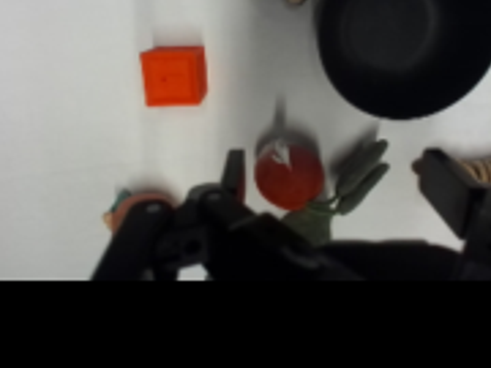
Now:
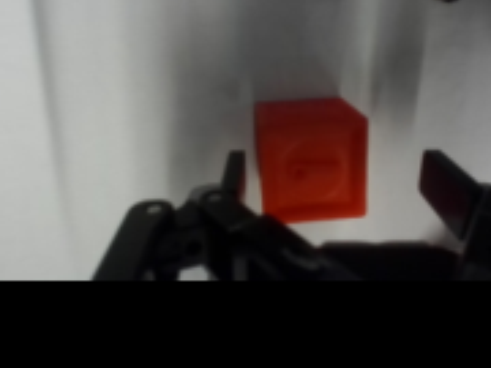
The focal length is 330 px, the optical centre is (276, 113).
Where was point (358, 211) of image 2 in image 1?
[197, 101]
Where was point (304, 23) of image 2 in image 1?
[180, 2]
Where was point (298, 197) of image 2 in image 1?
[164, 92]
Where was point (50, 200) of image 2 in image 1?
[42, 99]
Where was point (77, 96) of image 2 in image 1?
[56, 39]
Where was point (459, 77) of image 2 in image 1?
[273, 36]
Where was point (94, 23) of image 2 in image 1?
out of view
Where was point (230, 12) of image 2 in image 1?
out of view
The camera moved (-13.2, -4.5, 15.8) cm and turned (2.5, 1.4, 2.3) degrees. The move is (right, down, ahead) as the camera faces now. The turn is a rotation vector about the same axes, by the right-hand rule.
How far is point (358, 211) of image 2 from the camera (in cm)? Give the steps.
Match in image 1: (197, 101)
Lens distortion: small
Without the rotation = (197, 101) rotated by (-2.5, -1.4, -2.3) degrees = (188, 119)
Shift in x = 188 − 358 = -170 px
Pixels from centre = 188 − 276 = -88 px
Depth = (focal length × move right − pixels from centre × move ahead) ÷ shift = (330 × (-13.2) − (-88) × 15.8) ÷ (-170) = (-4356 − (-1390.4)) ÷ (-170) = -2965.6 ÷ (-170) = 17.4 cm
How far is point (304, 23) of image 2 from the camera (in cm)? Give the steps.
Match in image 1: (180, 2)
Lens distortion: small
Without the rotation = (180, 2) rotated by (-2.5, -1.4, -2.3) degrees = (168, 21)
Shift in x = 168 − 304 = -136 px
Pixels from centre = 168 − 276 = -108 px
Depth = (focal length × move right − pixels from centre × move ahead) ÷ shift = (330 × (-13.2) − (-108) × 15.8) ÷ (-136) = (-4356 − (-1706.4)) ÷ (-136) = -2649.6 ÷ (-136) = 19.5 cm
